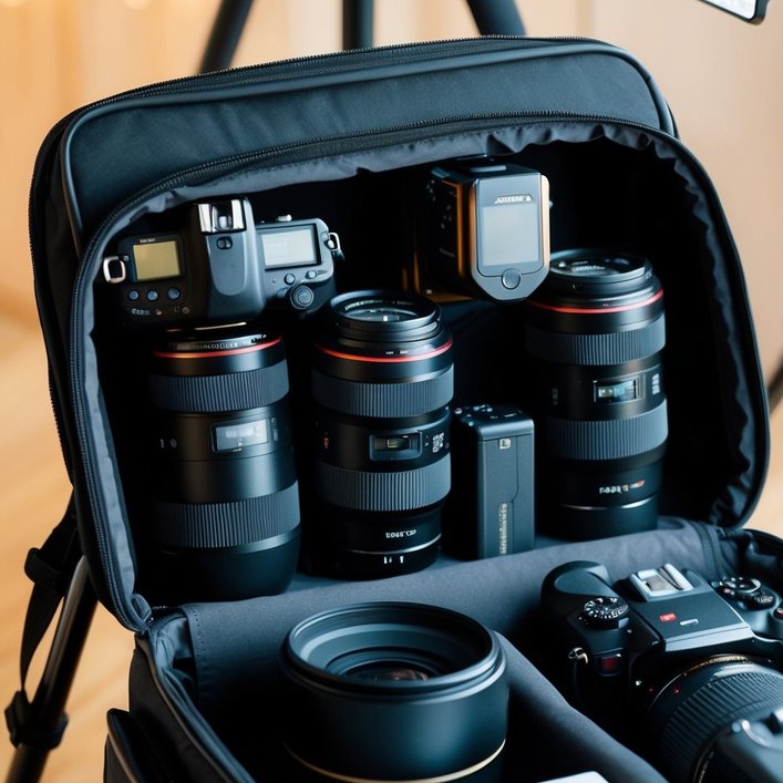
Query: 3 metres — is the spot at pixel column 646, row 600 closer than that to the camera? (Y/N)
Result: Y
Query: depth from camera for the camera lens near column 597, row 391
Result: 1.28 metres
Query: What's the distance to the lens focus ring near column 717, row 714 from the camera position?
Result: 1.13 metres
